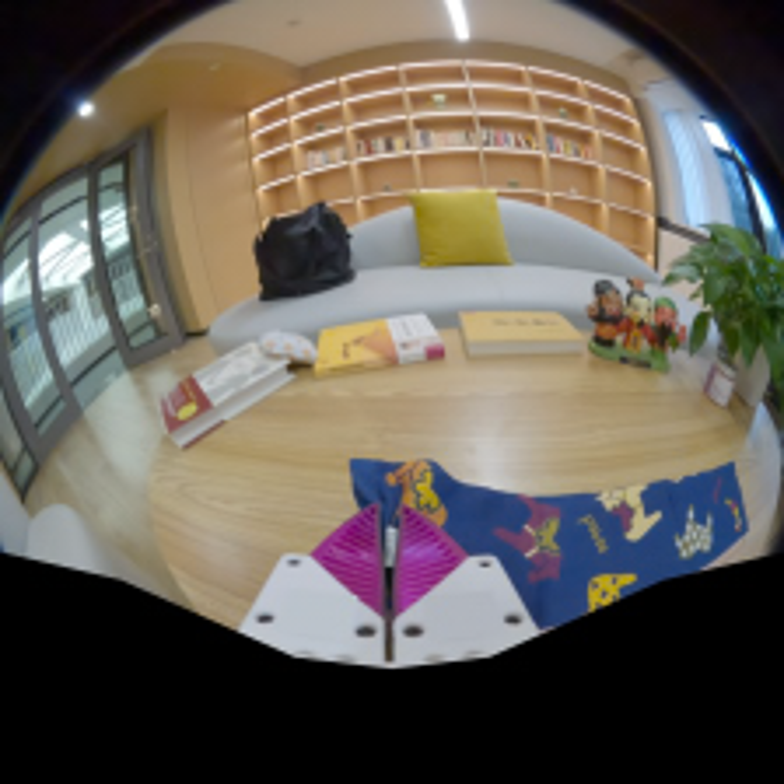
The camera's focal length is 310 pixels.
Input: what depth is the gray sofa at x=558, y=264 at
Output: around 121.4 cm
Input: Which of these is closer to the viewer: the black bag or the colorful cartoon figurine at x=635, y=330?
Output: the colorful cartoon figurine
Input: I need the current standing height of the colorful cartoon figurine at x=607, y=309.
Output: around 11.9 cm
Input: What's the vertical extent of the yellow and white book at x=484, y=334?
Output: around 3.0 cm
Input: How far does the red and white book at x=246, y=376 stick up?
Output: around 4.6 cm
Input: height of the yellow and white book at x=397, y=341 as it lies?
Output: around 2.5 cm
